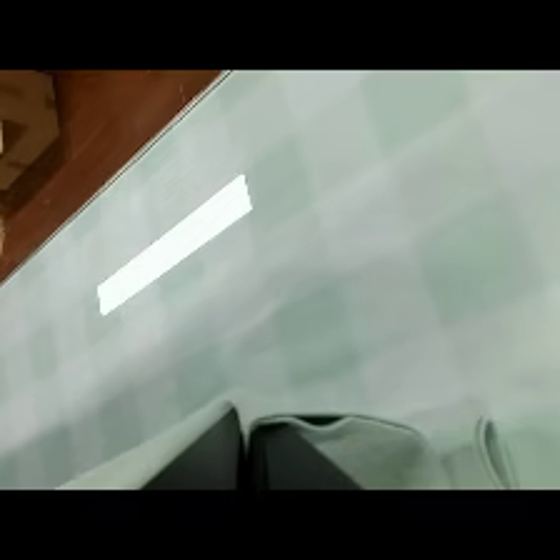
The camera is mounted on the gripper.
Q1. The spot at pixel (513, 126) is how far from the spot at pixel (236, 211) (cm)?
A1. Somewhere around 13.8 centimetres.

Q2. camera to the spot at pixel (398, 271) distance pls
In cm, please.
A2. Depth: 23.2 centimetres.

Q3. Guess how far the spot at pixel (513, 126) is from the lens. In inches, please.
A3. Depth: 8.1 inches.

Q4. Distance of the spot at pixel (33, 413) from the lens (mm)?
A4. Approximately 426 millimetres.

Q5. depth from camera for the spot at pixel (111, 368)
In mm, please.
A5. It's 364 millimetres away.

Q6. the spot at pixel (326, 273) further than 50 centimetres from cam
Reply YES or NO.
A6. NO.

